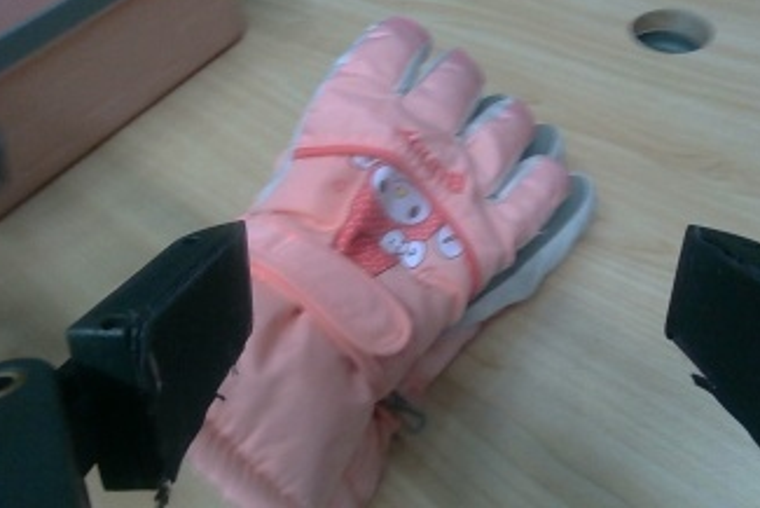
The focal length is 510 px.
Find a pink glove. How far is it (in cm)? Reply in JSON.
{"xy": [422, 186], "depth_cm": 18.5}
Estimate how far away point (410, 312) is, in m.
0.17
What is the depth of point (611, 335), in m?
0.22
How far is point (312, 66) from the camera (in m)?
0.36
